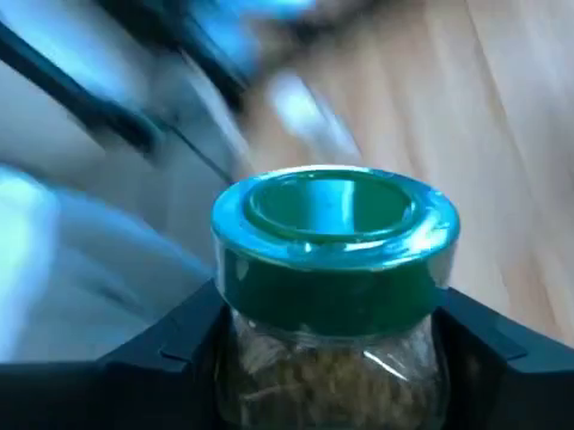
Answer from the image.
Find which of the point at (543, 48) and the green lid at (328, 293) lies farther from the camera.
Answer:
the point at (543, 48)
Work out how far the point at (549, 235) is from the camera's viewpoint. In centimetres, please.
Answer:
33.3 cm
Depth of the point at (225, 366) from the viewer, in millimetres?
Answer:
75 mm
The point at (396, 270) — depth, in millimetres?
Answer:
62 mm
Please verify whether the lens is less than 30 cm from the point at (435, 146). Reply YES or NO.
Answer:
NO
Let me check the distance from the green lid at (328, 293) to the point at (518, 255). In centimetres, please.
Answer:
34.5 cm
